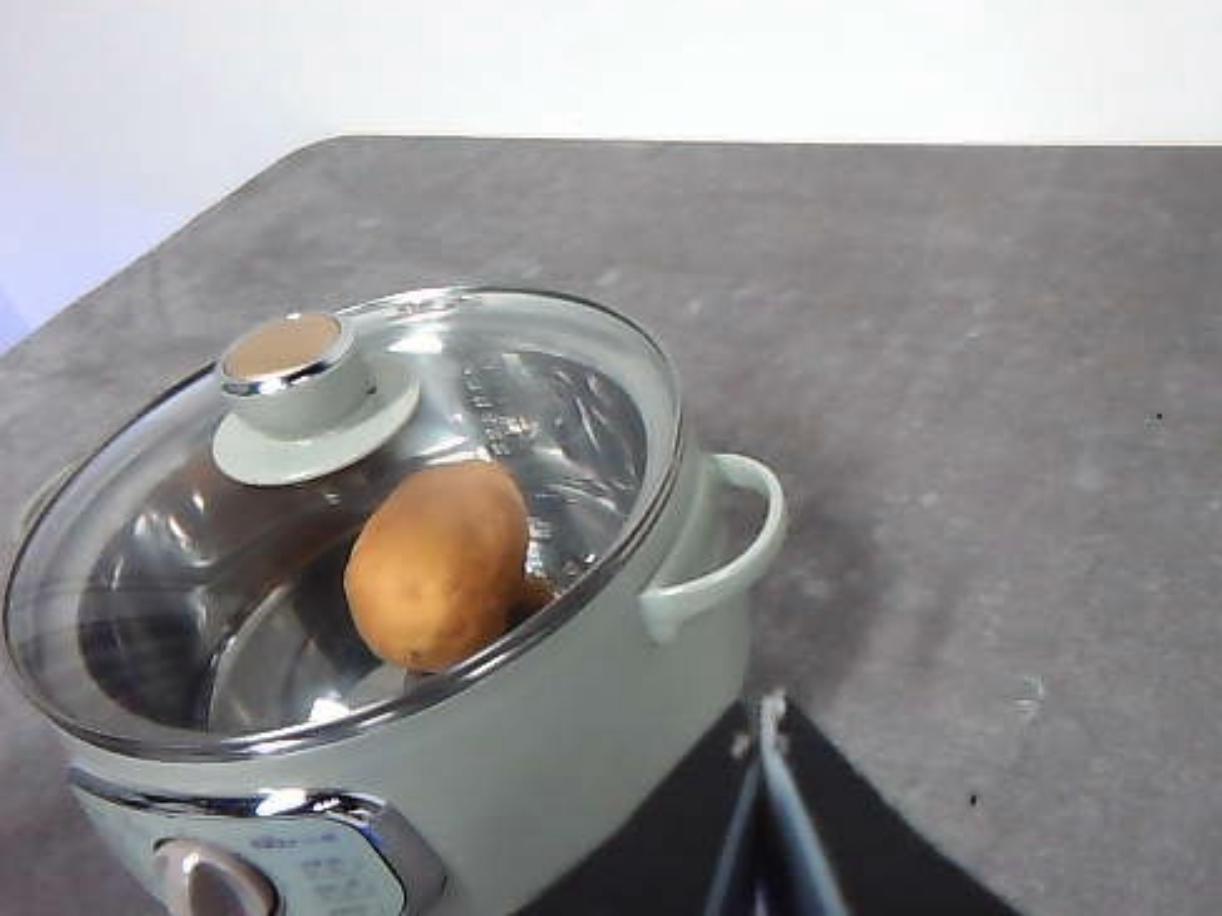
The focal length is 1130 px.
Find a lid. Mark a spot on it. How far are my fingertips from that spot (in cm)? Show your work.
Where the fingertips would meet: at (761, 729), depth ≈ 13.4 cm
Lid: at (176, 616), depth ≈ 44.6 cm
Forward = object depth − fingertip depth = 44.6 − 13.4 = 31.2 cm
Right of the fingertips ≈ -23.0 cm
Down from the fingertips ≈ 1.5 cm
Total distance = √(forward² + right² + down²) = √(31.2² + (-23.0)² + 1.5²) = 38.8 cm
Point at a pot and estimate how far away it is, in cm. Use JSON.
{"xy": [299, 791], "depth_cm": 32.5}
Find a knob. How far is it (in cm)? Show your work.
Position in the image: (217, 889)
Edges: (161, 884), (269, 884)
Apparent size = 269 − 161 = 108 px
True size ≈ 3.2 cm
Depth = focal length × true size / apparent size = 1130 × 3.2 / 108 = 33.5 cm
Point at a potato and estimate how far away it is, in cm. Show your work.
Position in the image: (437, 558)
Edges: (347, 565), (523, 565)
Apparent size = 523 − 347 = 176 px
True size ≈ 6.4 cm
Depth = focal length × true size / apparent size = 1130 × 6.4 / 176 = 41.1 cm
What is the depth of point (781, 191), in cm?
81.3
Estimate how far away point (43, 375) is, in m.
0.800
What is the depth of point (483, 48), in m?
0.941
